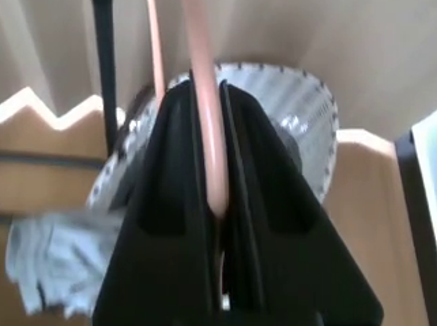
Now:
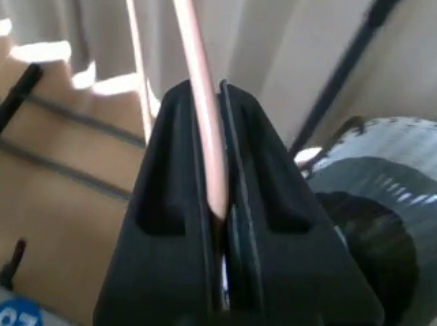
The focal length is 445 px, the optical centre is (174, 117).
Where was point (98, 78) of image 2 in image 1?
out of view
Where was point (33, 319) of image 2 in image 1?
out of view
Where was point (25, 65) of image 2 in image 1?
out of view
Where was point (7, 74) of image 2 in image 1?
out of view
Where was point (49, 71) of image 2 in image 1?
out of view
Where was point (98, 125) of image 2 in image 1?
out of view
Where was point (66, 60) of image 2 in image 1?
out of view
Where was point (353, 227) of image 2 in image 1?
hidden
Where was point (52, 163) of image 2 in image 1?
out of view
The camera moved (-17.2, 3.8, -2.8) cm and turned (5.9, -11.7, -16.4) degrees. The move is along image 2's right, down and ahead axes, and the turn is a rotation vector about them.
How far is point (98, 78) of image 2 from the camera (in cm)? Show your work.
Match in image 1: out of view, so can't triangulate
Depth ≈ 123.1 cm
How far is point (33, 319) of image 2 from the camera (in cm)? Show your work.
Match in image 1: out of view, so can't triangulate
Depth ≈ 77.8 cm
